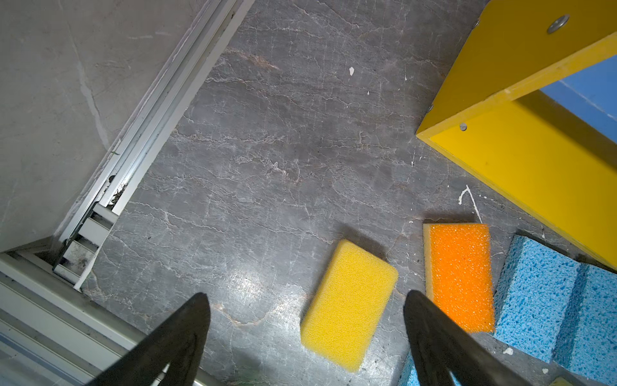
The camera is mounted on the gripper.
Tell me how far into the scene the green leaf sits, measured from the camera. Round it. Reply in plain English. I can't tell, because I don't see any green leaf.
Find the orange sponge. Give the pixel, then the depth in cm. (460, 273), 25cm
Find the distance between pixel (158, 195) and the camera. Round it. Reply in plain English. Pixel (158, 195) sits about 25cm away.
